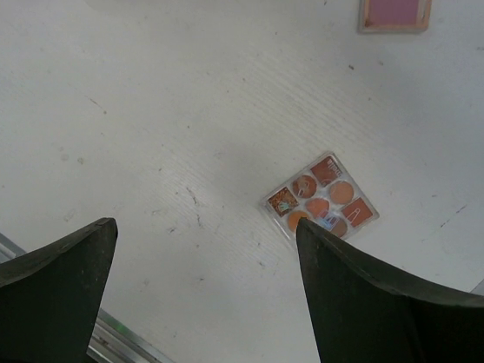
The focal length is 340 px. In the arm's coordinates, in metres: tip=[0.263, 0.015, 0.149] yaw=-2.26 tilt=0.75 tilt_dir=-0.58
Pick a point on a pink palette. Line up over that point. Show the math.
Pink palette: pixel (396, 1)
Spot straight below the gripper: (229, 186)
Error right in the picture ≈ 0.121 m
Error up in the picture ≈ 0.138 m
Picture right, in the arm's axes = (cos(yaw), sin(yaw)) = (cos(-2.26), sin(-2.26)) = (-0.636, -0.772)
Picture up, in the arm's axes = (-sin(yaw), cos(yaw)) = (0.772, -0.636)
Move = error right × picture right + error up × picture up = 0.121 × (-0.636, -0.772) + 0.138 × (0.772, -0.636) = (0.030, -0.181) m
New position = tip + move = (0.263, 0.015) + (0.030, -0.181) = (0.293, -0.166) m
Distance to move = √(0.030² + (-0.181)²) = 0.183 m
Already lined up (within 0.02 m)? 0.183 ≥ 0.02, so no
